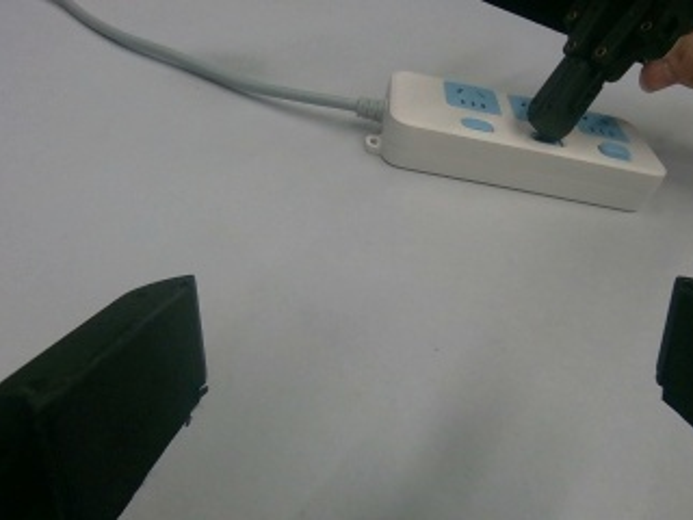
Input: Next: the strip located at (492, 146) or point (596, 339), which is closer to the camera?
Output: Point (596, 339).
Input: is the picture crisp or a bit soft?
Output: a bit soft and grainy
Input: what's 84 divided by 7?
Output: 84 divided by 7 is 12.
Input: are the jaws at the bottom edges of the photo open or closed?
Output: open, spread wide apart
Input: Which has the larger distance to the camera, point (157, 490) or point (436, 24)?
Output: Point (436, 24).
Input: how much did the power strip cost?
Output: i can't tell the price of the power strip from the photo.
